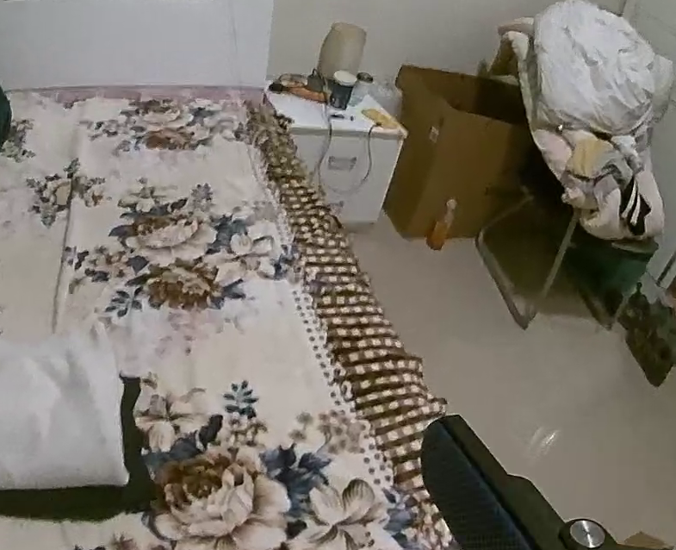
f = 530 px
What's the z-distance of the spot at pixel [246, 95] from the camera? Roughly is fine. Roughly 1.8 meters
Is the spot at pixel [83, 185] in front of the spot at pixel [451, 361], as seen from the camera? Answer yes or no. Yes
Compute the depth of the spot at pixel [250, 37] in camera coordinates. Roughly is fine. Roughly 1.7 meters
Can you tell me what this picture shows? It shows a bedroom with a flower-patterned bed cover, a cluttered white bedside cabinet, an open cardboard box and a chair piled with fabric items.
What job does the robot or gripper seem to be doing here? Possibly handling or folding bedroom fabric
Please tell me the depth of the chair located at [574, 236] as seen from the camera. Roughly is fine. Roughly 1.9 meters
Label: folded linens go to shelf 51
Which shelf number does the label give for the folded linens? Shelf 51
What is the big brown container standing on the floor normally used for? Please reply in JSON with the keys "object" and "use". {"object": "cardboard box", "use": "packing, storing or moving things"}
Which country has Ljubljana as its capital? Ljubljana is the capital of Slovenia.
